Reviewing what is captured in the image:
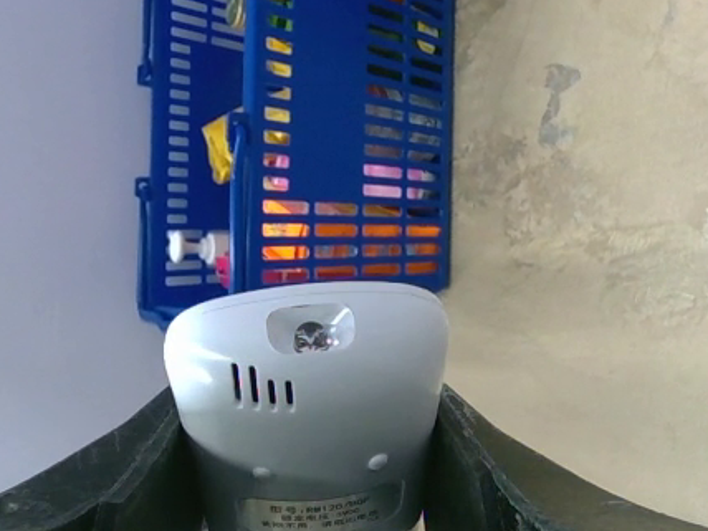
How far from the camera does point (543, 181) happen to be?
1.561ft

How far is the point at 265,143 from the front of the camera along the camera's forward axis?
453 mm

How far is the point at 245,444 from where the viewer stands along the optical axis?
0.334ft

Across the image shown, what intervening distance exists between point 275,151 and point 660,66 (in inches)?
9.73

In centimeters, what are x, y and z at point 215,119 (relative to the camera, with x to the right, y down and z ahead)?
(-14.9, -15.5, 70.4)

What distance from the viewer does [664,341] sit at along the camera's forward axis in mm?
388

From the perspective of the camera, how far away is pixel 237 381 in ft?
0.325

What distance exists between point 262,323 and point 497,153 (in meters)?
0.450

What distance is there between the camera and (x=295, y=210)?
0.468 metres

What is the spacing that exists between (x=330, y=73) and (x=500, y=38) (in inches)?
5.49

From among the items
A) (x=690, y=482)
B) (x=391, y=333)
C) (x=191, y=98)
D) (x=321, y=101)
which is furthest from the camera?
(x=191, y=98)

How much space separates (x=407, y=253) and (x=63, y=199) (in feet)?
1.207

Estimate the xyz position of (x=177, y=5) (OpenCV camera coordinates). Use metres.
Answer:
(-0.185, -0.271, 0.691)

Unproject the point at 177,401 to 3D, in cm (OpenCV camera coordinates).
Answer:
(-2.9, 2.2, 10.5)

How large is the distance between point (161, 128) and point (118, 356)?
24.3 centimetres

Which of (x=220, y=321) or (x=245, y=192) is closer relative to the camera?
(x=220, y=321)

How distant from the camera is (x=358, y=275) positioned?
1.645ft

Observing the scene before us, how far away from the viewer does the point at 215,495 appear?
0.110m

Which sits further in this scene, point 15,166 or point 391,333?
point 15,166

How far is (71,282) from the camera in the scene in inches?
25.78

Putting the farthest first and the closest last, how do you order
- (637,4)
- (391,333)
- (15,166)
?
(15,166), (637,4), (391,333)

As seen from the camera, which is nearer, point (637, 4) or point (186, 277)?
point (637, 4)

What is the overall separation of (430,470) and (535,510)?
4.8 centimetres
